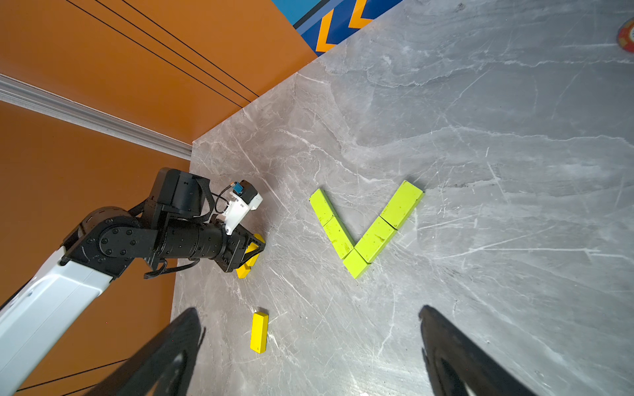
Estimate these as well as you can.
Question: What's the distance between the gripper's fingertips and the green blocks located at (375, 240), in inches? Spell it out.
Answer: ten inches

